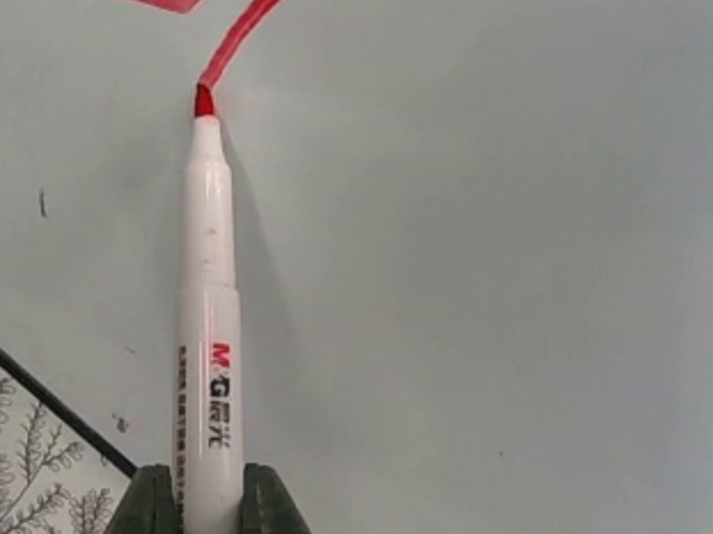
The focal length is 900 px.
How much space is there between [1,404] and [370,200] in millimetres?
115

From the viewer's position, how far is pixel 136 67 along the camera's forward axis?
0.796ft

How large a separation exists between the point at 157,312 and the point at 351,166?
6.6 centimetres

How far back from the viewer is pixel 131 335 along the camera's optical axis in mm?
241

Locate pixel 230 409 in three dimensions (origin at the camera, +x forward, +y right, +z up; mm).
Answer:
(122, -17, -20)

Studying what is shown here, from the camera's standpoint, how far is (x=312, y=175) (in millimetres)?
246

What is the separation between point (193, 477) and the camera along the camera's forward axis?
0.386 ft

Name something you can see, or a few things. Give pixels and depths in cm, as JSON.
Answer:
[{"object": "white marker", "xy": [207, 338], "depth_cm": 12.4}]

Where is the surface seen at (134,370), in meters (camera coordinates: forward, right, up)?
(0.240, -0.061, -0.028)

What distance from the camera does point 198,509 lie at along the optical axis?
0.374 ft

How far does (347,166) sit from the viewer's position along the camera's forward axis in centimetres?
24.8

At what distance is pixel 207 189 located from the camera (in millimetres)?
136

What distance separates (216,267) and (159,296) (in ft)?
0.386

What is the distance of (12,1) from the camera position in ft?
0.788
